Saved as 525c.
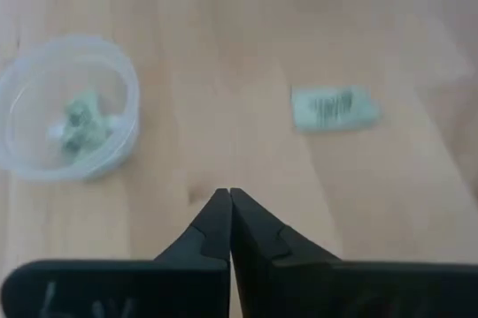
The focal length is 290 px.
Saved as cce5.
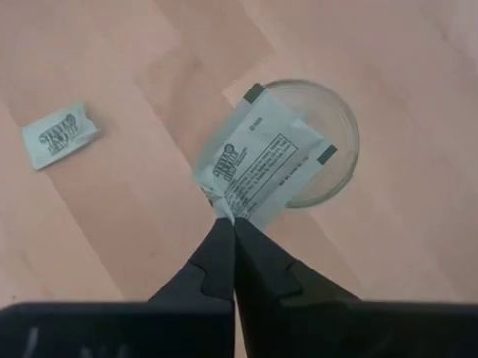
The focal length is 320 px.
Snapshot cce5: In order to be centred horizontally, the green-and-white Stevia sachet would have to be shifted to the right.
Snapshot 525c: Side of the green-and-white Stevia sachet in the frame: right.
